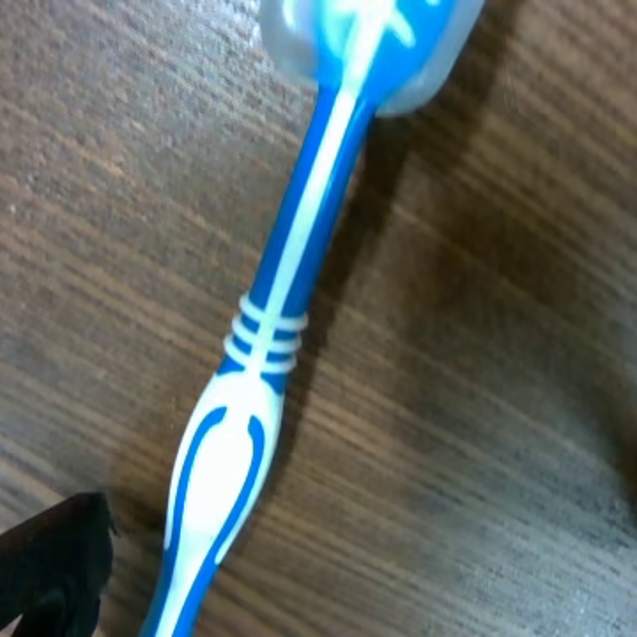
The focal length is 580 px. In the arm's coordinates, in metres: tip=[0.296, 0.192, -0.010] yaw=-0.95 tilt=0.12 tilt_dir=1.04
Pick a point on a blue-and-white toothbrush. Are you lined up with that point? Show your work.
Blue-and-white toothbrush: at (383, 45)
Going straight down, the gripper lands at: (385, 512)
Error right in the picture ~ 0.000 m
Error up in the picture ~ 0.070 m
Picture right, in the arm's axes = (cos(yaw), sin(yaw)) = (cos(-0.95), sin(-0.95)) = (0.582, -0.813)
Picture up, in the arm's axes = (-sin(yaw), cos(yaw)) = (0.813, 0.582)
Move = error right * picture right + error up * picture up = 0.000 * (0.582, -0.813) + 0.070 * (0.813, 0.582) = (0.057, 0.041) m
Goal = tip + move = (0.296, 0.192) + (0.057, 0.041) = (0.353, 0.233) m
Distance to move = sqrt(0.057**2 + 0.041**2) = 0.070 m
Lined up (within 0.02 m)? 0.070 >= 0.02, so no
